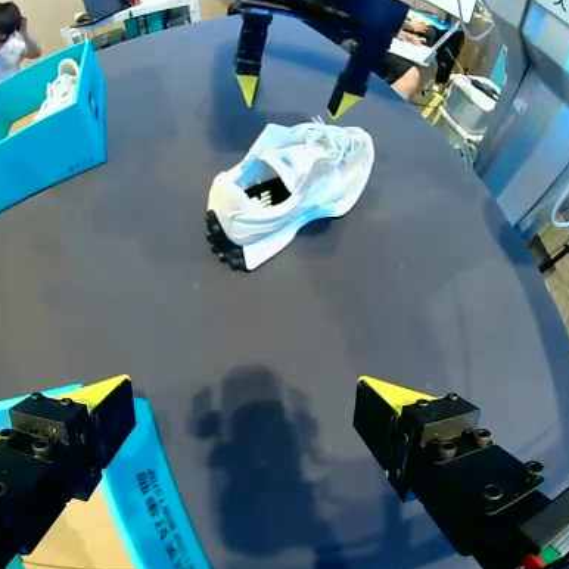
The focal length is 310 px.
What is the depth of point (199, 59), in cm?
67.2
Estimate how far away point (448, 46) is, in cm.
160.8
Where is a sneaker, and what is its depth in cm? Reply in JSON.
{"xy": [286, 182], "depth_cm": 34.0}
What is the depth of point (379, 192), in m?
0.444
